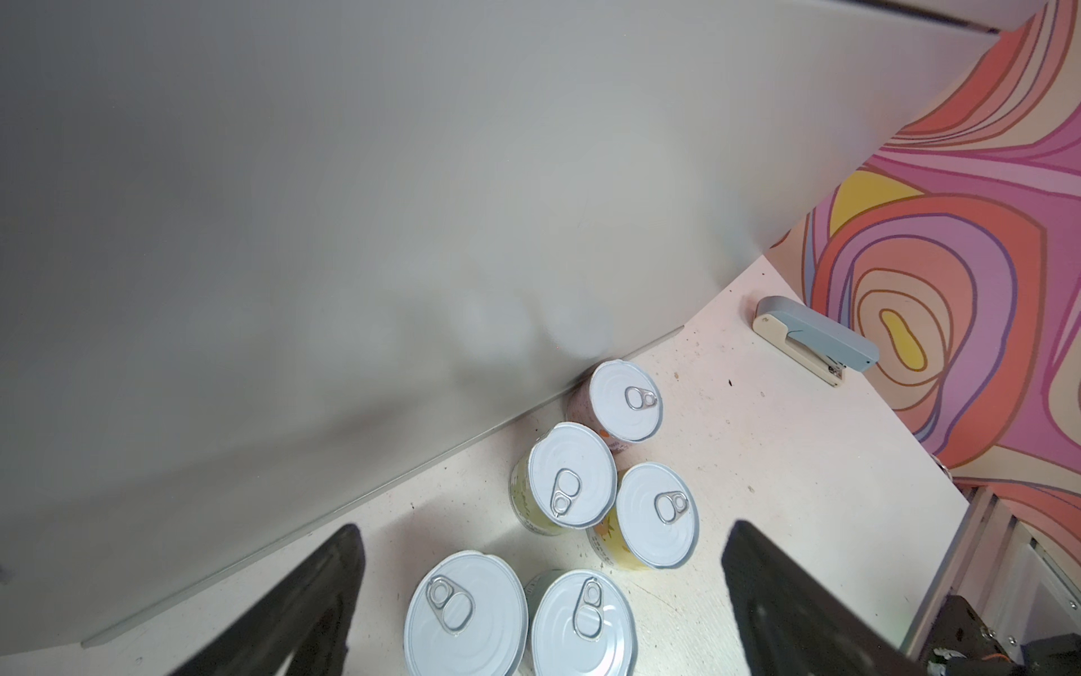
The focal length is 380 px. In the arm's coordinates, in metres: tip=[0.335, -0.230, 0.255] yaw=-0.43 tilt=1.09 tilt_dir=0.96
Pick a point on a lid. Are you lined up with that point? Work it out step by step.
Lid: at (467, 623)
Spot straight below the gripper: (451, 584)
Error right in the picture: about 0.011 m
Error up in the picture: about -0.018 m
Picture right, in the arm's axes = (cos(yaw), sin(yaw)) = (cos(-0.43), sin(-0.43)) = (0.909, -0.417)
Picture up, in the arm's axes = (-sin(yaw), cos(yaw)) = (0.417, 0.909)
Move = error right * picture right + error up * picture up = 0.011 * (0.909, -0.417) + (-0.018) * (0.417, 0.909) = (0.002, -0.021) m
Target = tip + move = (0.335, -0.230) + (0.002, -0.021) = (0.337, -0.251) m
Length of the move = sqrt(0.002^2 + (-0.021)^2) = 0.021 m
Lined up (within 0.02 m)? 0.021 >= 0.02, so no
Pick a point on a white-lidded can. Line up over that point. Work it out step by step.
White-lidded can: at (617, 404)
Spot straight below the gripper: (451, 584)
Error right in the picture: about 0.130 m
Error up in the picture: about 0.128 m
Picture right, in the arm's axes = (cos(yaw), sin(yaw)) = (cos(-0.43), sin(-0.43)) = (0.909, -0.417)
Picture up, in the arm's axes = (-sin(yaw), cos(yaw)) = (0.417, 0.909)
Move = error right * picture right + error up * picture up = 0.130 * (0.909, -0.417) + 0.128 * (0.417, 0.909) = (0.172, 0.062) m
Target = tip + move = (0.335, -0.230) + (0.172, 0.062) = (0.507, -0.168) m
Length of the move = sqrt(0.172^2 + 0.062^2) = 0.183 m
Already lined up (within 0.02 m)? 0.183 >= 0.02, so no
